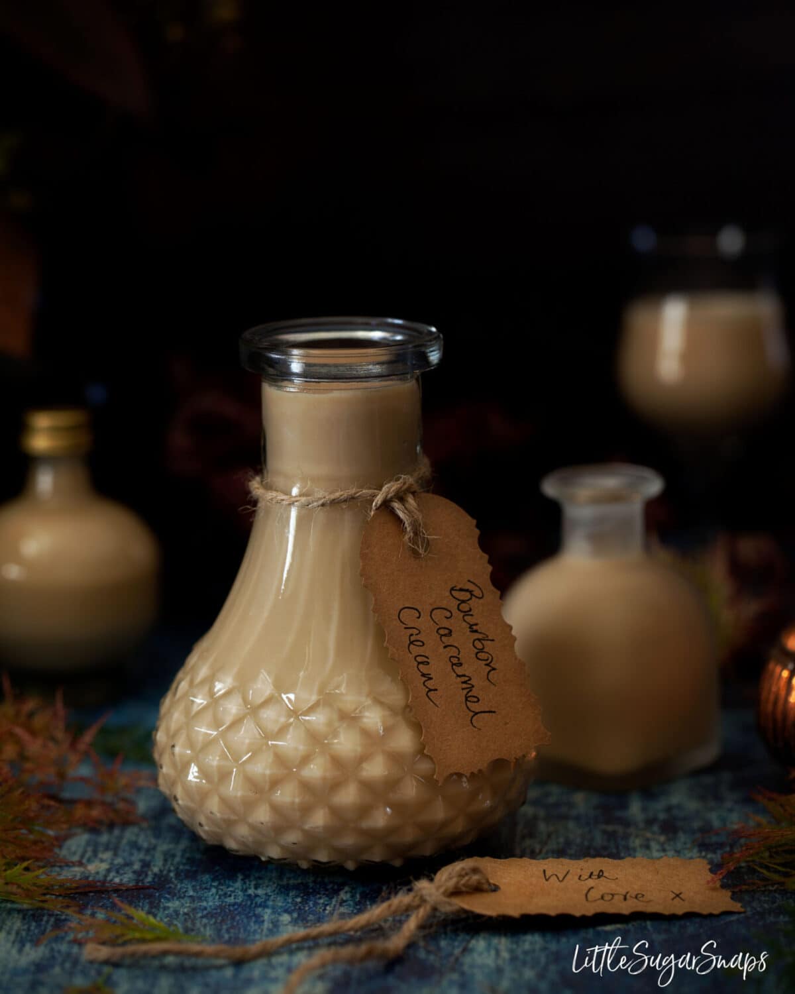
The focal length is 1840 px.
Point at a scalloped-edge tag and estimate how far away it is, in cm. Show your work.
Location: (597, 888)
Edges: (450, 896), (731, 894)
Span in the image = √((731 − 450)² + (896 − 894)²) = 281 px
Real span ≈ 7.1 cm
Distance from the camera = focal length × real span / span in the image = 1840 × 7.1 / 281 = 46.5 cm
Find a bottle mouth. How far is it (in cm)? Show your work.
Location: (340, 349)
Edges: (240, 351), (441, 347)
Span in the image = √((441 − 240)² + (351 − 347)²) = 201 px
Real span ≈ 5.3 cm
Distance from the camera = focal length × real span / span in the image = 1840 × 5.3 / 201 = 48.5 cm
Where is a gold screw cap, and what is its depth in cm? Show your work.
Location: (57, 431)
Edges: (22, 433), (91, 429)
Span in the image = √((91 − 22)² + (433 − 429)²) = 69 px
Real span ≈ 2.3 cm
Distance from the camera = focal length × real span / span in the image = 1840 × 2.3 / 69 = 61.3 cm
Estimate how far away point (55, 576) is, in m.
0.602
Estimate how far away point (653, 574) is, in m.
0.547
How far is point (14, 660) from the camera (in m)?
0.616
